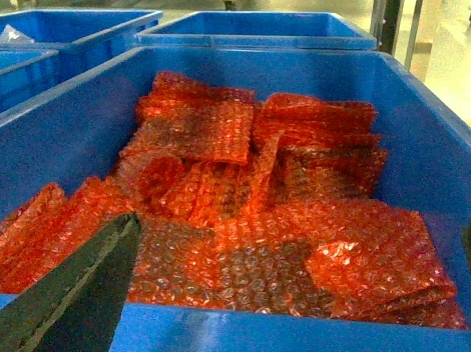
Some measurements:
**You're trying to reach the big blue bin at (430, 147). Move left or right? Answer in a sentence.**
With the gripper as reference, the big blue bin at (430, 147) sits to the right.

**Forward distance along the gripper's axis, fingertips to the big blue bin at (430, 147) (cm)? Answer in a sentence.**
Looking down the gripper's axis, the fingertips are behind the big blue bin at (430, 147) by 19.6 cm.

